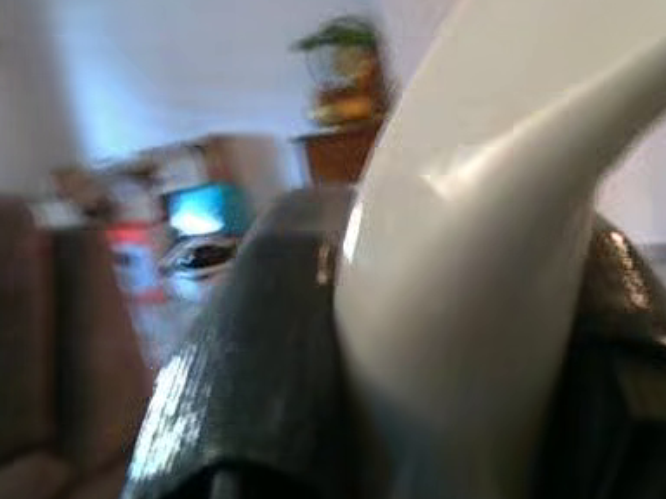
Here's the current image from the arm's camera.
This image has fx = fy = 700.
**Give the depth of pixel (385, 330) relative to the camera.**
About 5.7 cm.

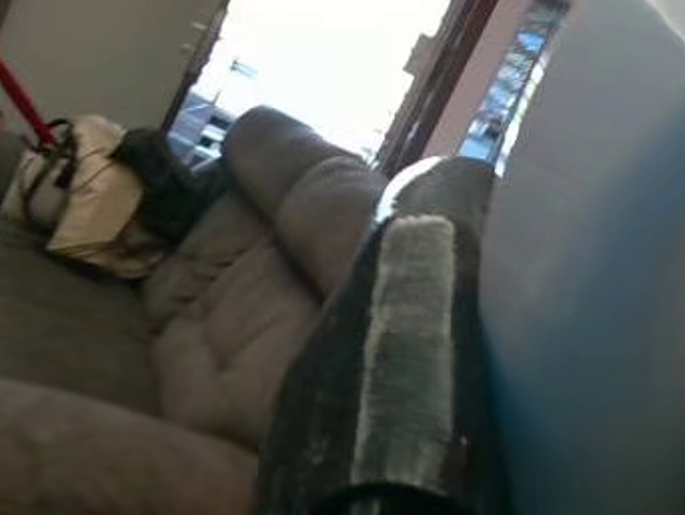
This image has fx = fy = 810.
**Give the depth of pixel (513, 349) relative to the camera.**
About 6.0 cm.

